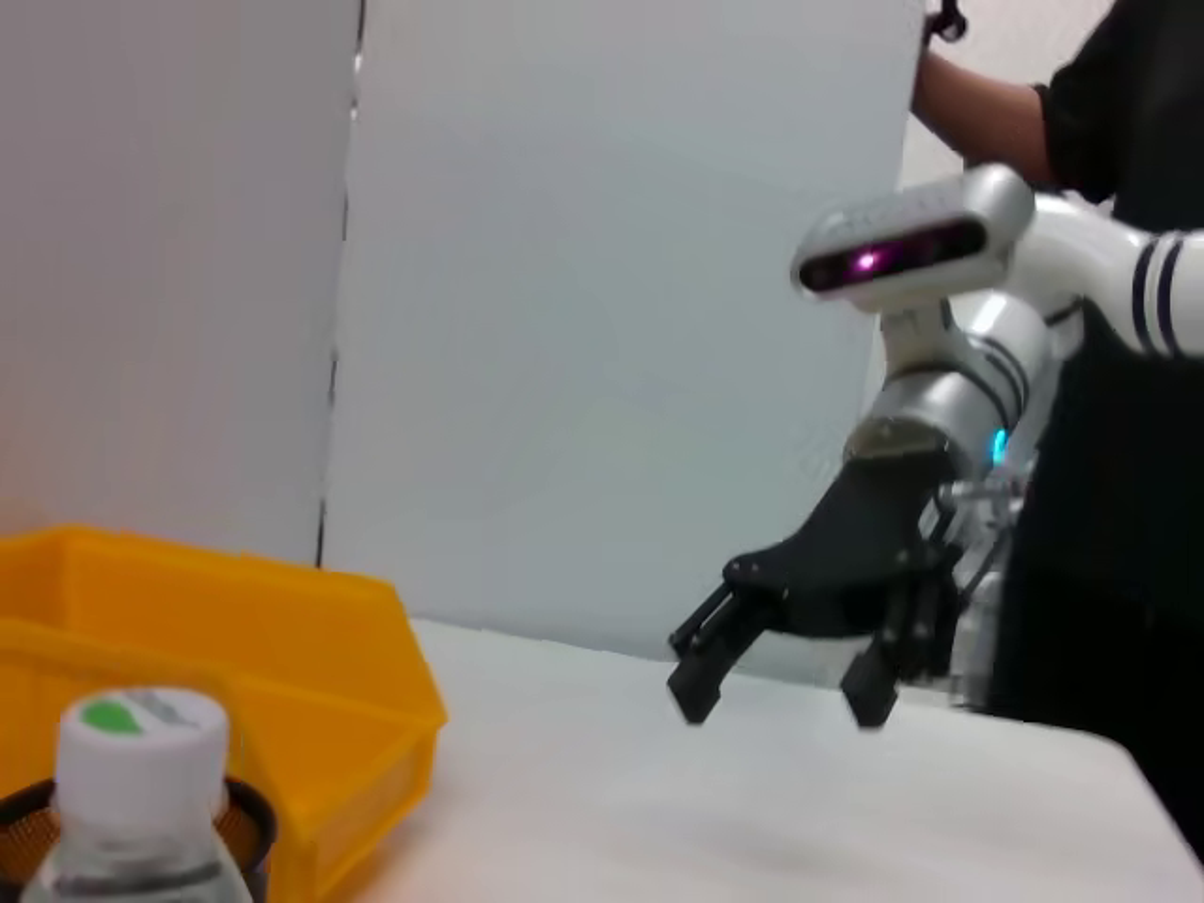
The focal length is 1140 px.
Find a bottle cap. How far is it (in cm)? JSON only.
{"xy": [140, 770], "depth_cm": 22.3}
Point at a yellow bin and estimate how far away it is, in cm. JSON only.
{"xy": [311, 659], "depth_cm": 55.7}
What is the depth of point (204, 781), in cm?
23.0
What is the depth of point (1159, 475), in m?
0.951
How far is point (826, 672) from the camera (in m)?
0.868
